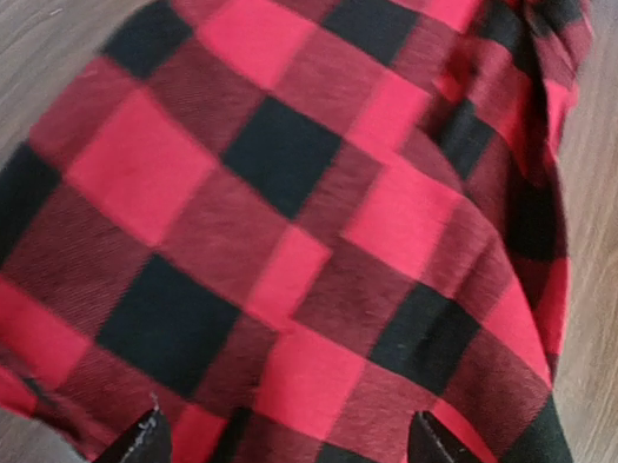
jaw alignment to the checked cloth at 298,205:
0.3 centimetres right, 3.3 centimetres up
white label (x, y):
not found
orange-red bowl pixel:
not in the image
